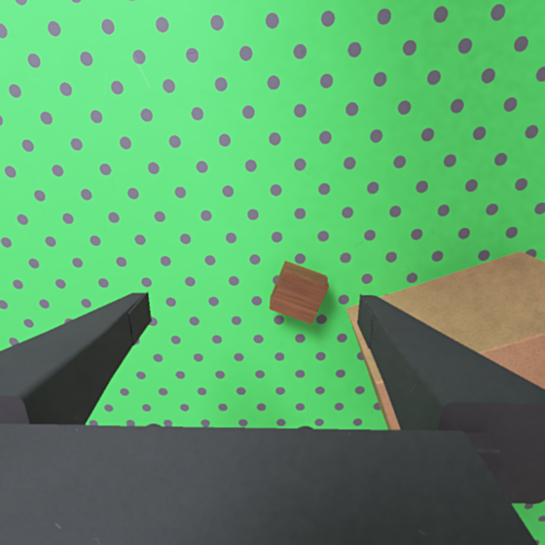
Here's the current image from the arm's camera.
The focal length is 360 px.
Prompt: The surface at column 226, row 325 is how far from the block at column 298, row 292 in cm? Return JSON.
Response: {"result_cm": 6.7}

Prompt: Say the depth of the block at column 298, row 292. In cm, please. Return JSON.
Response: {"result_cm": 24.0}

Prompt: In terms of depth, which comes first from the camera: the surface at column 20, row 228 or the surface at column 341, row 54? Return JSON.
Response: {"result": "surface at column 341, row 54"}

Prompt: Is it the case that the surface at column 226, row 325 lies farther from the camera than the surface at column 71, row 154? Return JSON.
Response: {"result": true}

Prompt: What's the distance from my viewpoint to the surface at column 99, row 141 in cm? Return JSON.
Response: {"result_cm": 23.1}

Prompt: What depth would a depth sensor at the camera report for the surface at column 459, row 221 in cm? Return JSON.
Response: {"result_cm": 24.3}

